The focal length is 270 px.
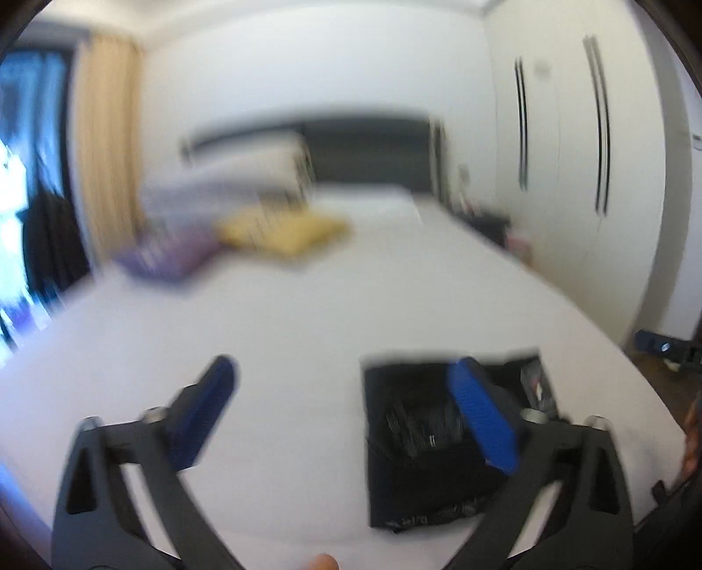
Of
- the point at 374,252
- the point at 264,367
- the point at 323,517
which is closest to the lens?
the point at 323,517

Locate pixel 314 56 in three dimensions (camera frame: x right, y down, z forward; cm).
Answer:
(-27.1, -197.9, 170.6)

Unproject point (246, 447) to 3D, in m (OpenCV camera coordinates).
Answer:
(-0.169, 0.267, 0.388)

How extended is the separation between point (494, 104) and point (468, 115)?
383 mm

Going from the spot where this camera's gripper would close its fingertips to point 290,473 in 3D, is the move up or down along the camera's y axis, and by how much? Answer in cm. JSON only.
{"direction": "down", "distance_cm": 24.7}

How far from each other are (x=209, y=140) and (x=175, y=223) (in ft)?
3.29

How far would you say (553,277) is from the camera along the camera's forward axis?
157.5 cm

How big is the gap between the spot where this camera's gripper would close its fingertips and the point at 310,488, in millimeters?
327

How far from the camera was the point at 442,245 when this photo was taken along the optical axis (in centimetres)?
129.9

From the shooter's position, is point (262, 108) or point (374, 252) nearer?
point (374, 252)

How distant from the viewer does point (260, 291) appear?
2.976 feet

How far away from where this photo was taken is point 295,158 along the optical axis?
1.60 metres

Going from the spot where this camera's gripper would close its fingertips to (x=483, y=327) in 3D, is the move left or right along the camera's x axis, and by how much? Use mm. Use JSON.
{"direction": "right", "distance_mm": 370}

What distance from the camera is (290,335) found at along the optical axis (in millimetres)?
687

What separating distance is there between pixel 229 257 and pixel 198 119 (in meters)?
1.69

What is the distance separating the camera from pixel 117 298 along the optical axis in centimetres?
89.7

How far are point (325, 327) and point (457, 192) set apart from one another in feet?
7.21

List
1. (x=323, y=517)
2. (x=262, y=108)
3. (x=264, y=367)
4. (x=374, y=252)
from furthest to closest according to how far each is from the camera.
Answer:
(x=262, y=108), (x=374, y=252), (x=264, y=367), (x=323, y=517)

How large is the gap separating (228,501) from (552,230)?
7.239 feet

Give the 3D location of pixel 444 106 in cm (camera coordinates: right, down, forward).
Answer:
(87.8, -164.9, 196.5)

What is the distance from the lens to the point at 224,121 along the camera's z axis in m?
1.88

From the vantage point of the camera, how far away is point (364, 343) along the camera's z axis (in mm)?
648

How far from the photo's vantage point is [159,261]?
0.94 meters

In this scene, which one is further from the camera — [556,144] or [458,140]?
[458,140]

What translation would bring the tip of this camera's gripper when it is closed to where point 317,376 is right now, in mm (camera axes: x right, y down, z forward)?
(-60, 146, 421)

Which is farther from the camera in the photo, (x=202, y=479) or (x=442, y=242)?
(x=442, y=242)

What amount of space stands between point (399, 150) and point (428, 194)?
0.44m
